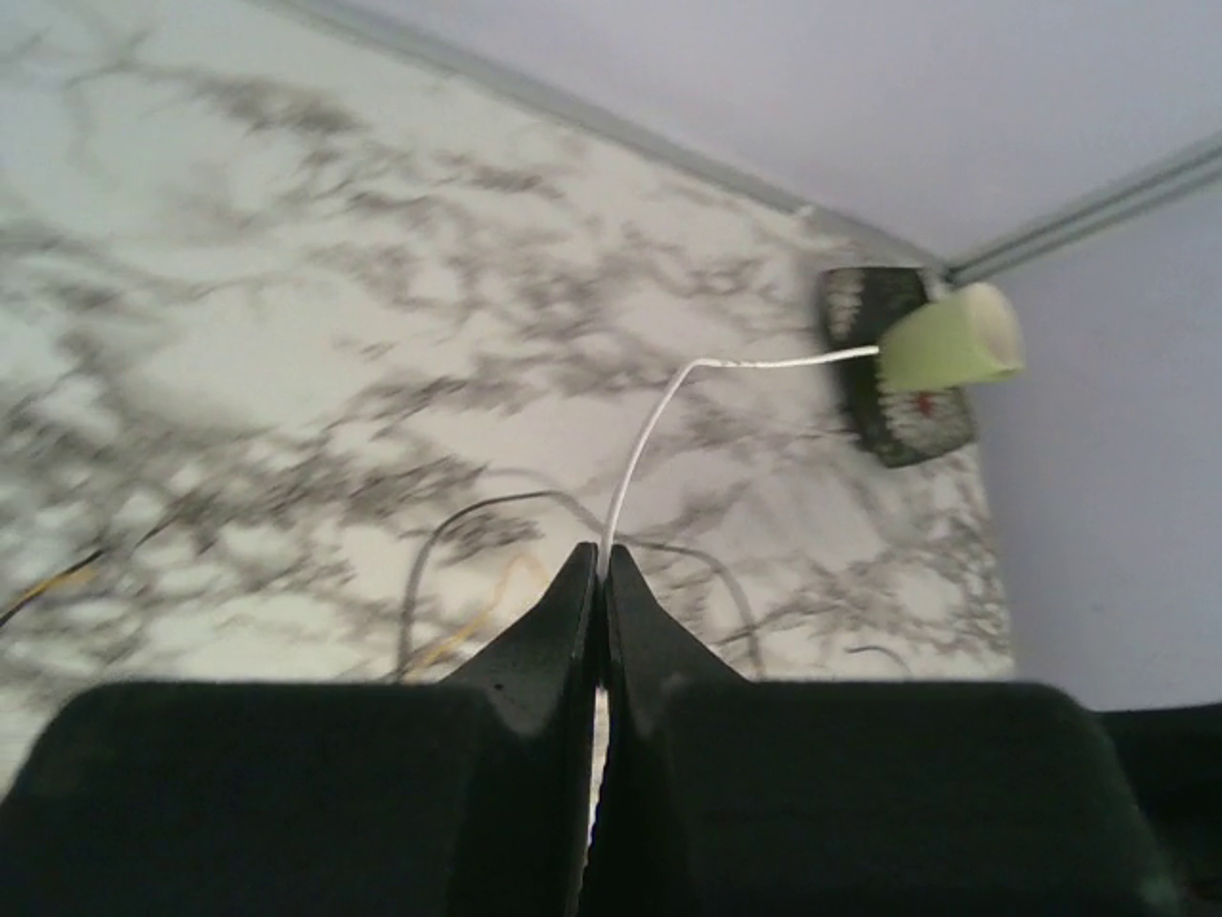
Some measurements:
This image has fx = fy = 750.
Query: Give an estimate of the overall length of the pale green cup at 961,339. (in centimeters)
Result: 12.1 cm
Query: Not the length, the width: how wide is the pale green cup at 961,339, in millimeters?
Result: 81 mm
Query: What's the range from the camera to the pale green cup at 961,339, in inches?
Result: 25.5 in
